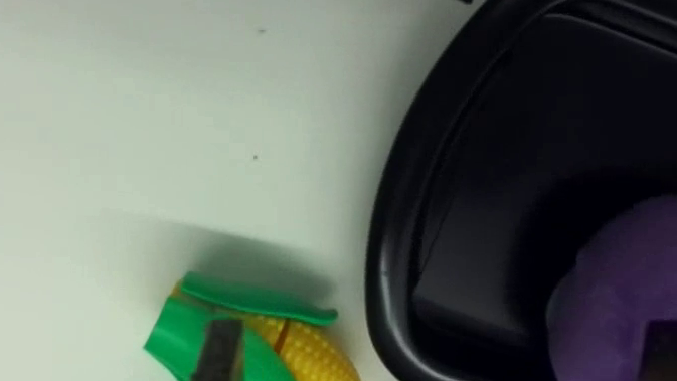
> Are the camera and point (42, 250) more than 600 mm apart?
No.
> Give the depth of point (328, 201) relative to the camera. Answer in a sentence.
I'd estimate 266 mm.
> Work out how far the toy corn at (279, 367) is from the camera's viewpoint. Tell me briefly.
Somewhere near 233 mm.
> How far is point (347, 134) from me, looking through this camera? Answer in a sentence.
I'd say 262 mm.
> please estimate depth for point (15, 140)
Tell me briefly.
Depth: 258 mm.
> Estimate the distance from the camera to point (578, 91). Answer in a sentence.
Point (578, 91) sits about 258 mm away.
> Point (235, 6) is how far from the camera? Answer in a sentence.
Its depth is about 254 mm.
